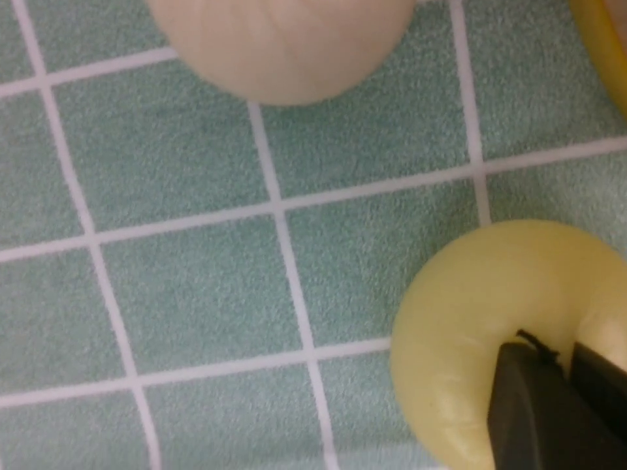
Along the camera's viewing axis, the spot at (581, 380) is 10 cm out.
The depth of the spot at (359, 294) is 15 cm.
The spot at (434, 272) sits 12 cm from the camera.
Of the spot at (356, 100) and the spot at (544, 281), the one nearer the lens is the spot at (544, 281).
